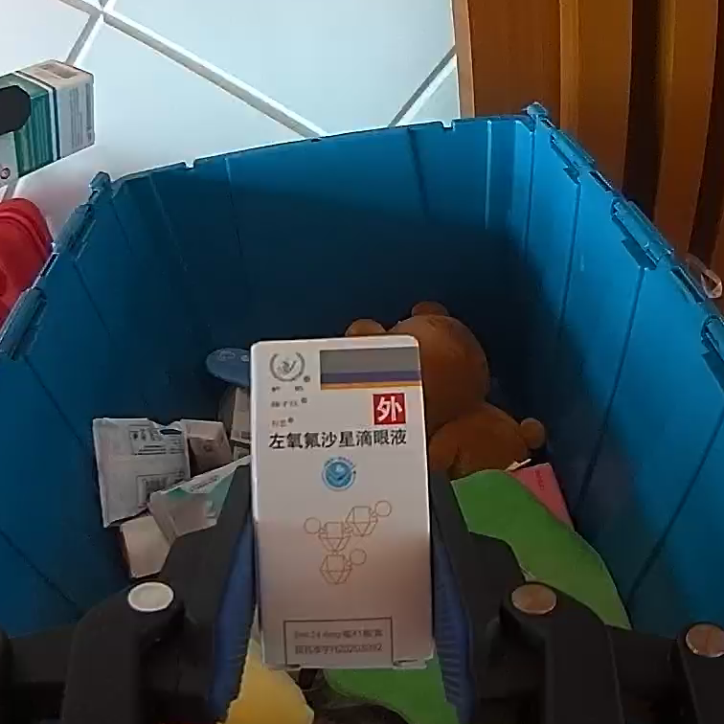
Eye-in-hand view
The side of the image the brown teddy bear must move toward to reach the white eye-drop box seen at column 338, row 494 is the left.
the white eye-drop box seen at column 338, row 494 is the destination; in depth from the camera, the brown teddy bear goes closer
